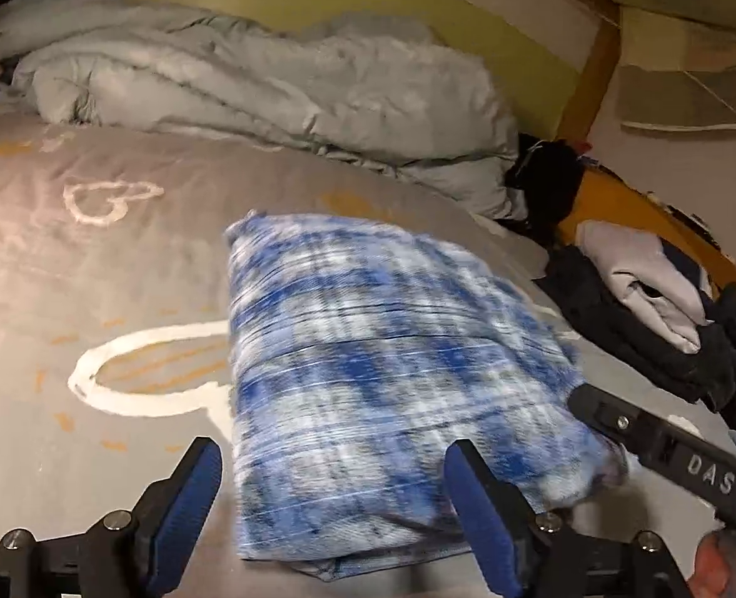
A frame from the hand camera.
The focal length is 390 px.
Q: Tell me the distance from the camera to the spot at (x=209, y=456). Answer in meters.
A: 0.096 m.
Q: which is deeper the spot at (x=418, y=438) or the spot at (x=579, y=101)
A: The spot at (x=579, y=101).
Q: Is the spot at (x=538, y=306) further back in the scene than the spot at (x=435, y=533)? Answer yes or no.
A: Yes.
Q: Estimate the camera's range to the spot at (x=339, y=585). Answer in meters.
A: 0.129 m.
